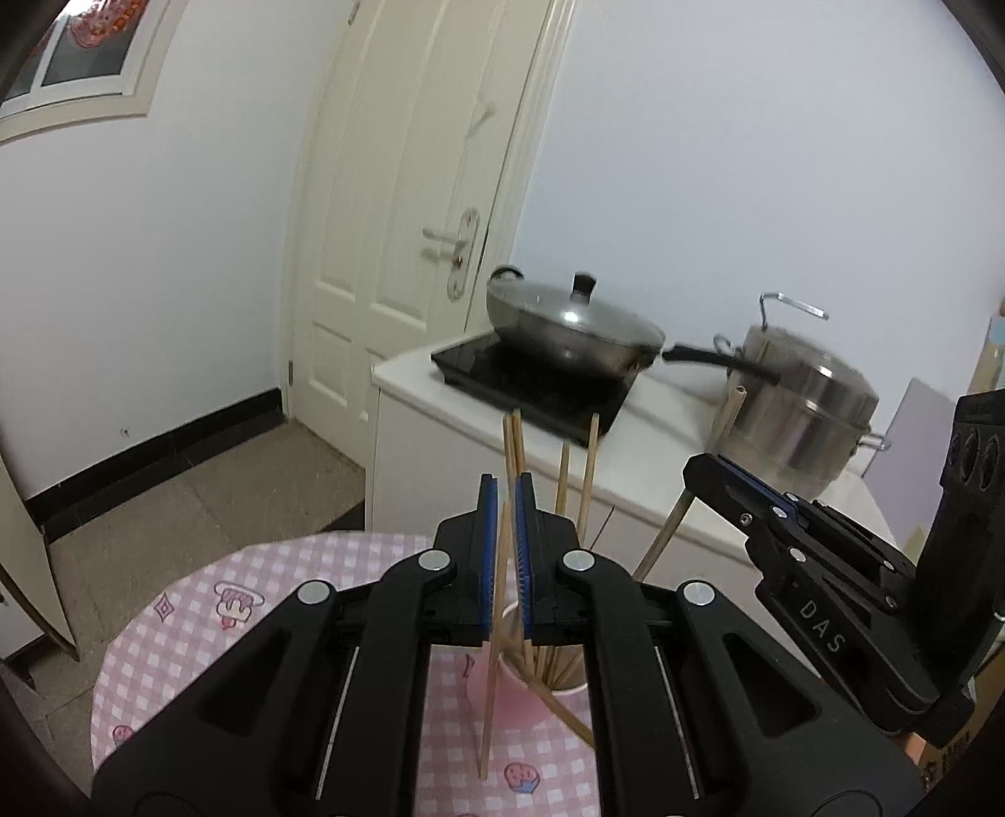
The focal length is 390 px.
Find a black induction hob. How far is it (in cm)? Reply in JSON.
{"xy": [559, 401], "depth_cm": 54.2}
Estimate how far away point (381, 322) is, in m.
1.176
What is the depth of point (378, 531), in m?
0.677
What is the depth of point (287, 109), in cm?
98.9
